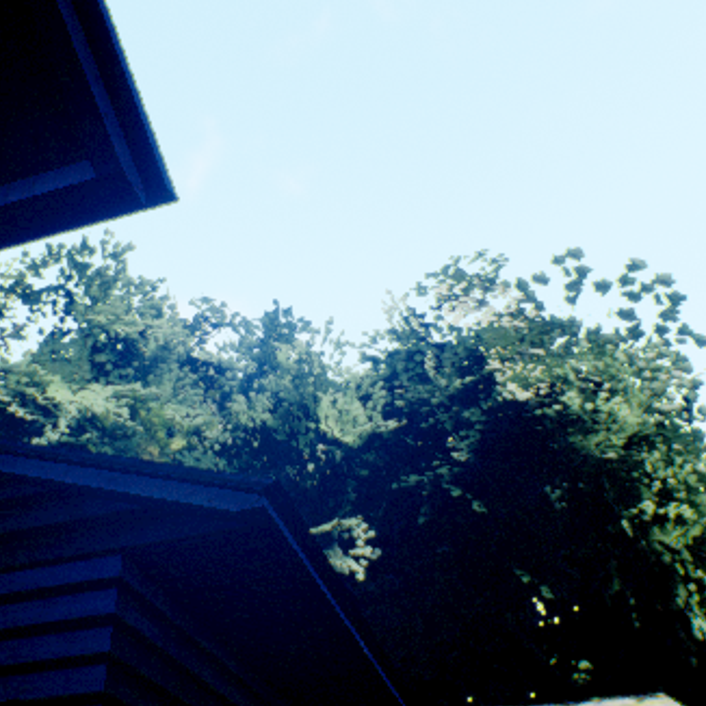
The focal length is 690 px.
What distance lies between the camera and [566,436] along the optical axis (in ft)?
63.8

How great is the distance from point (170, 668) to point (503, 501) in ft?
51.5

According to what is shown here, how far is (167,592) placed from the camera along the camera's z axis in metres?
5.39

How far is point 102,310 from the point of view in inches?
956

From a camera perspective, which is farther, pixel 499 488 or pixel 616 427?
pixel 499 488

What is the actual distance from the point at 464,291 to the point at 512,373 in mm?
6234

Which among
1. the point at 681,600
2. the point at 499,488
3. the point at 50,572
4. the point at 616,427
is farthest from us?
the point at 499,488

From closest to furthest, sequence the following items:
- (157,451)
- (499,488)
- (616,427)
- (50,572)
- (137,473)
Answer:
(137,473), (50,572), (616,427), (499,488), (157,451)

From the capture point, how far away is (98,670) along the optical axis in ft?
14.2

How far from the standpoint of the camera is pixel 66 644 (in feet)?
14.6

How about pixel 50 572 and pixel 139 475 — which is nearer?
pixel 139 475

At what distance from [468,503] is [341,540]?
4.72 m

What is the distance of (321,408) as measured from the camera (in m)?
21.1

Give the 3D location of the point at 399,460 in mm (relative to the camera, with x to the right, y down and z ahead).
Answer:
(1374, 3422, 22769)

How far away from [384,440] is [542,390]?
254 inches

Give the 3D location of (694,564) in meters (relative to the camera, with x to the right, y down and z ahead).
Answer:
(8.15, 5.10, 18.17)

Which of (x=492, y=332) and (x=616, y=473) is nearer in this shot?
(x=616, y=473)

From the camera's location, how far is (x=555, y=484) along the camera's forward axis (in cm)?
1856

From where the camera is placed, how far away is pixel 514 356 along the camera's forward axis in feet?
73.9

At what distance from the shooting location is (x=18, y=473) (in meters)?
4.77

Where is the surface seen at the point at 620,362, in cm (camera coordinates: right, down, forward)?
(676, 22, 1880)

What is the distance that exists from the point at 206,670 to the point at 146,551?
1622mm

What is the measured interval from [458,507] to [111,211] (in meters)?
18.3
